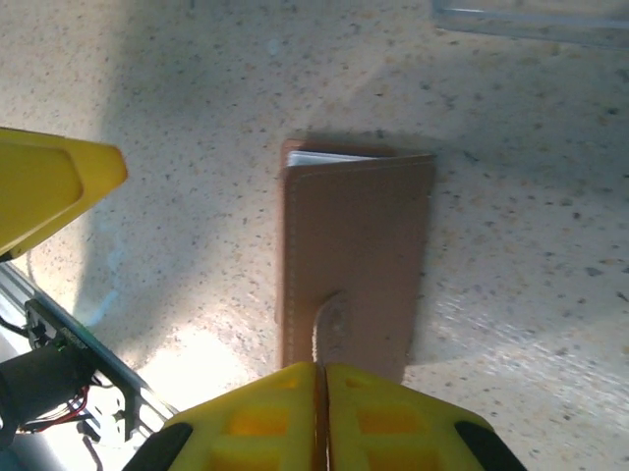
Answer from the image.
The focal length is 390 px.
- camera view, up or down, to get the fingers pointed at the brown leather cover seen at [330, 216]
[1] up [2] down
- [1]
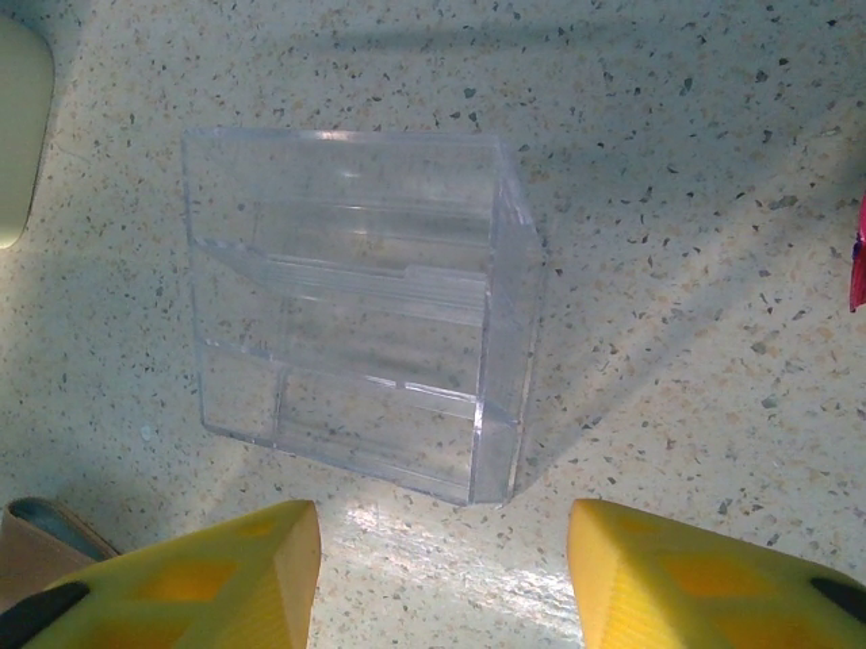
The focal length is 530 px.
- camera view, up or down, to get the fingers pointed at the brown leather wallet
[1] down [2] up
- [1]
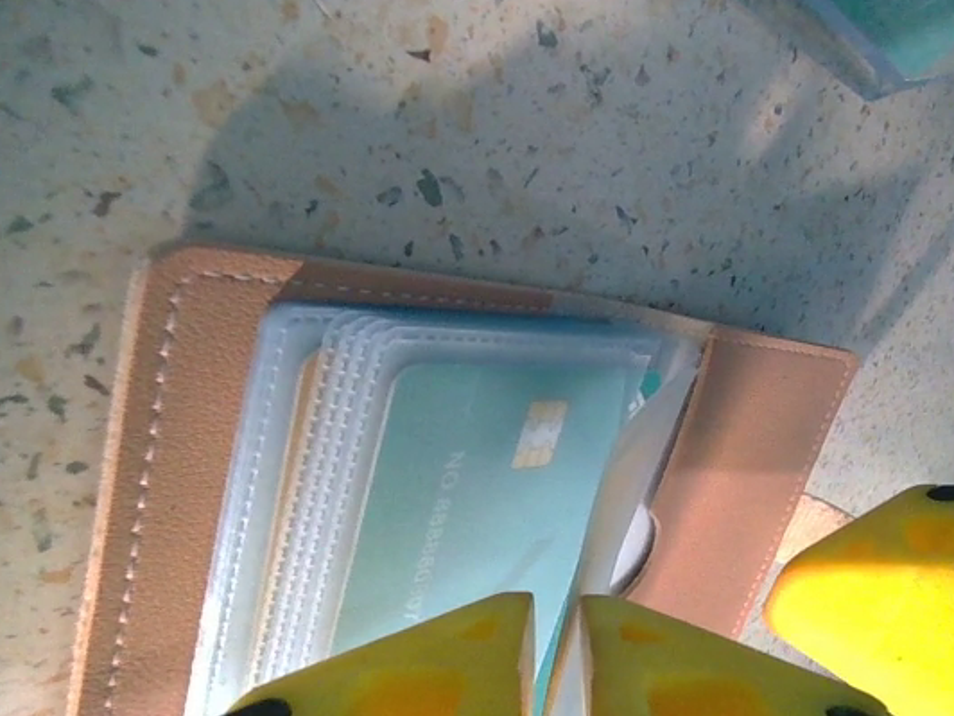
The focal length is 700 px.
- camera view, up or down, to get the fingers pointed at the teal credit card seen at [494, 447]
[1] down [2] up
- [2]
